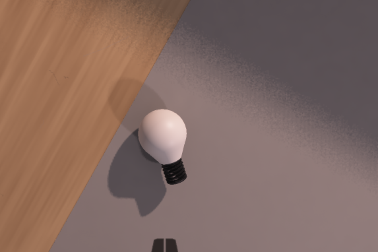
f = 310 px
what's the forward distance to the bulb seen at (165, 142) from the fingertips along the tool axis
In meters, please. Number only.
0.069
